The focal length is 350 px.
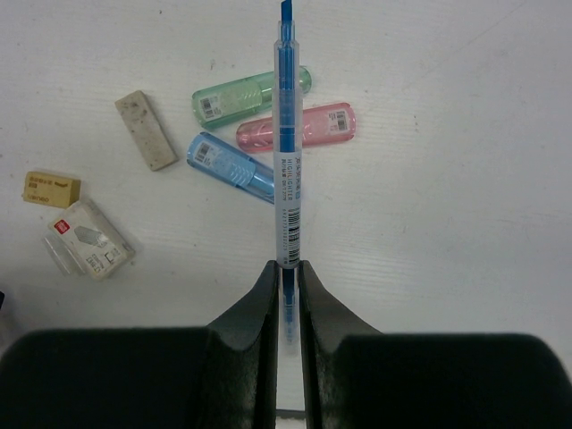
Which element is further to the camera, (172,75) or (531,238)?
(531,238)

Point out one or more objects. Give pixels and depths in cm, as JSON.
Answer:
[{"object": "pastel green capsule", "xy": [241, 98], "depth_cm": 24.3}, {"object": "thin light blue pen", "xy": [286, 134], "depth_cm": 11.8}, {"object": "blue capsule", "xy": [228, 164], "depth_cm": 24.8}, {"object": "pink capsule", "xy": [322, 123], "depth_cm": 24.7}, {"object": "grey eraser", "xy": [146, 130], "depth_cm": 24.6}]

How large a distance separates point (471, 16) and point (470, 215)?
0.481ft

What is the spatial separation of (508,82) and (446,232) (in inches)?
4.76

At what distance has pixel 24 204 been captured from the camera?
0.260m

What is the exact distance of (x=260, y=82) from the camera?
24.3 centimetres

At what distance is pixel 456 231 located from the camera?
0.274 meters

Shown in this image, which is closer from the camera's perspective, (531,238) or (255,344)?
(255,344)

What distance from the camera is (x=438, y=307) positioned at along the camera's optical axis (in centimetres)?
28.2

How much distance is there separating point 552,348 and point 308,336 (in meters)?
0.316

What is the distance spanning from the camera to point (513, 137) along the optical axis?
26.5 cm

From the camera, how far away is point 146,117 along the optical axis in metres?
0.245

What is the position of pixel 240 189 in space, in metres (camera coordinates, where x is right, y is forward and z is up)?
(-0.039, 0.263, 0.022)

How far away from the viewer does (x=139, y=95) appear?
244mm

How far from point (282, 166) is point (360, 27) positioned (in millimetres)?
183

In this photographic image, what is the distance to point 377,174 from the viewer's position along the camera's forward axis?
26.6 centimetres

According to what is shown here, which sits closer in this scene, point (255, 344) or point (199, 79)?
point (255, 344)

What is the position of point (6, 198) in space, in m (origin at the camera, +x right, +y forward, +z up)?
(-0.213, 0.259, 0.016)
